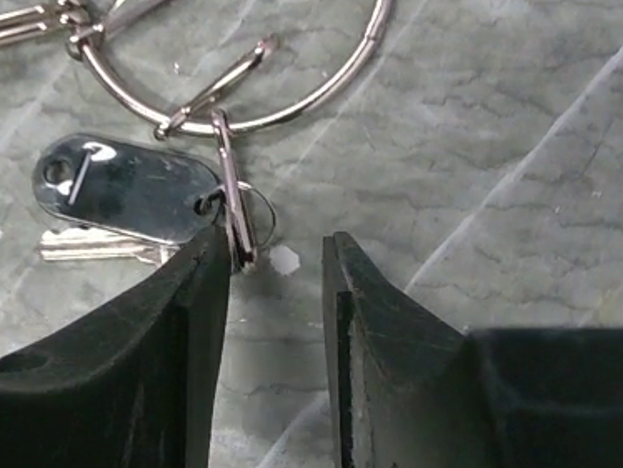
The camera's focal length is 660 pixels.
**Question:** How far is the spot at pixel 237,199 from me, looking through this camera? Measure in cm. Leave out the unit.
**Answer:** 15.7

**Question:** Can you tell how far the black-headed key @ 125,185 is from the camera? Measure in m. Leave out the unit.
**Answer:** 0.159

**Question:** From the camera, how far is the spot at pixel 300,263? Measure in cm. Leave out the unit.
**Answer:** 15.8

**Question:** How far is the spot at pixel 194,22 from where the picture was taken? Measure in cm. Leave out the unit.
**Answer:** 15.9

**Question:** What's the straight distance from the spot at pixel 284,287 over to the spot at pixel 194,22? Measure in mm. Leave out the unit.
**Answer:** 69

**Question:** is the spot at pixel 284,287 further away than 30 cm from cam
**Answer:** no

